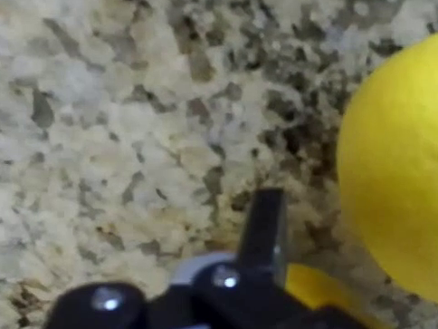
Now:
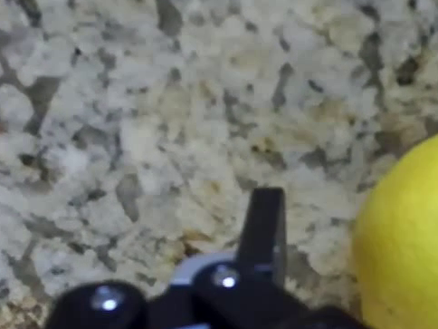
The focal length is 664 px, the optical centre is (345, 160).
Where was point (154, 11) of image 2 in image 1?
[30, 104]
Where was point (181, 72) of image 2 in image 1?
[45, 157]
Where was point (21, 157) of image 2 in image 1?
out of view
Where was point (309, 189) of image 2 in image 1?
[140, 270]
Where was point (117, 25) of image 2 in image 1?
out of view
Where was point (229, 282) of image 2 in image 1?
on the gripper
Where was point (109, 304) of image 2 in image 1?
on the gripper
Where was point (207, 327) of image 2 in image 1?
on the gripper
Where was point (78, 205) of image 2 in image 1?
out of view
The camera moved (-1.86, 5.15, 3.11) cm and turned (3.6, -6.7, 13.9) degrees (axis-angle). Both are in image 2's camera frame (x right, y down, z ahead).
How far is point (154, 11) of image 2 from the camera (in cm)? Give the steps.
Match in image 1: (30, 104)
Lens distortion: small
Corrected for the turn = (30, 104) rotated by (-3.6, 6.7, -13.9) degrees = (121, 212)
Parallax in y = 212 - 11 = 201 px
Pixels from centre = 212 - 160 = 52 px
Depth = (focal length * move down - pixels from centre * move ahead) / parallax = (664 * 5.15 - 52 * 3.11) / 201 = (3419.6 - 161.72) / 201 = 3257.88 / 201 = 16.2 cm
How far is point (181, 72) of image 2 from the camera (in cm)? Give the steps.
Match in image 1: (45, 157)
Lens distortion: small
Corrected for the turn = (45, 157) rotated by (-3.6, 6.7, -13.9) degrees = (145, 258)
Parallax in y = 258 - 72 = 186 px
Pixels from centre = 258 - 160 = 98 px
Depth = (focal length * move down - pixels from centre * move ahead) / parallax = (664 * 5.15 - 98 * 3.11) / 186 = (3419.6 - 304.78) / 186 = 3114.82 / 186 = 16.7 cm
